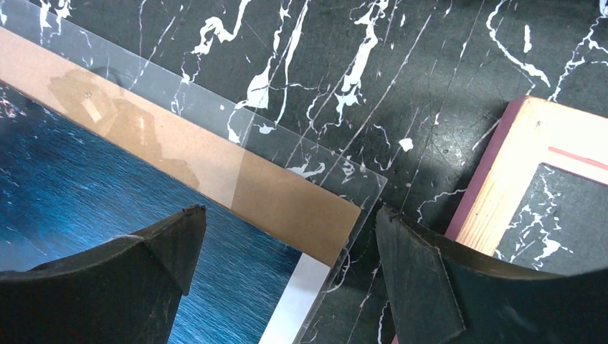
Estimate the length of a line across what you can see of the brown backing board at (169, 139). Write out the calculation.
Actual size ≈ 3.4 cm
Opposite edges: (156, 167), (181, 118)
Size in the image = √((181 − 156)² + (167 − 118)²) = 55 px
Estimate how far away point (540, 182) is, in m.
0.133
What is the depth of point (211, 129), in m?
0.173
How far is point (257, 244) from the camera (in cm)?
17.1
